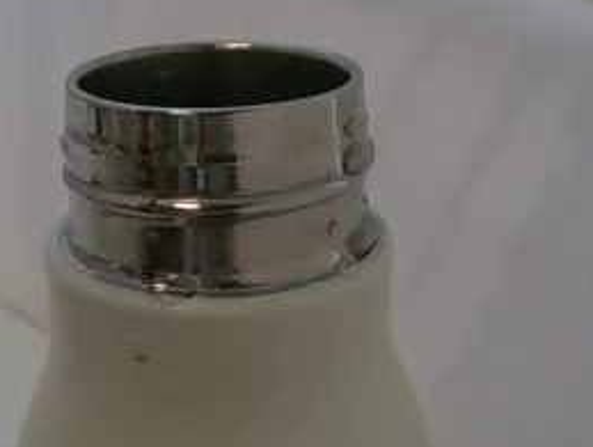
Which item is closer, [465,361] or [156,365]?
[156,365]

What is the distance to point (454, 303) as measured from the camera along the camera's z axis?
1.506ft

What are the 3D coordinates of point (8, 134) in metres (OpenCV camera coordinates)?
(-0.182, -0.056, 0.556)

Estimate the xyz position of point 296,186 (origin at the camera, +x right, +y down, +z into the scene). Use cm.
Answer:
(0.0, -0.4, 11.4)

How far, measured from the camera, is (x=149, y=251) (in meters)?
0.113

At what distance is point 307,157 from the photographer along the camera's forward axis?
11.4 centimetres

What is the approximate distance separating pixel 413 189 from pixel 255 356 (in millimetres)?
351

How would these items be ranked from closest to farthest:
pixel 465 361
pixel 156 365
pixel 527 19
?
pixel 156 365
pixel 527 19
pixel 465 361

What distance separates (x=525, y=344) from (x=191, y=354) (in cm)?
36.0

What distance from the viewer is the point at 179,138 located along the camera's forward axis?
110mm

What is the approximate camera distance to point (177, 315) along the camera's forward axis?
11.1cm

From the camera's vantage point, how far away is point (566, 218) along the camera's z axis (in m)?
0.430

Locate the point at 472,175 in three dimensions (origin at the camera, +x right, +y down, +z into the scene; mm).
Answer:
(82, -22, 444)

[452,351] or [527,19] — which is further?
[452,351]

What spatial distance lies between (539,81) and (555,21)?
2.6cm

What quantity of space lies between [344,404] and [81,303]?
0.038 metres

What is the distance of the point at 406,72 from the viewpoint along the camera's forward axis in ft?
1.472

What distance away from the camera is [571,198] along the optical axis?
428mm

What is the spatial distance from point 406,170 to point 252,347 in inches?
13.83

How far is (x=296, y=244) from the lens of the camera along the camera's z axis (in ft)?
0.377

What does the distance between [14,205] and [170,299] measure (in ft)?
1.582

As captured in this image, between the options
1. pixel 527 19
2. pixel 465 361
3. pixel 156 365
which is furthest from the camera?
pixel 465 361
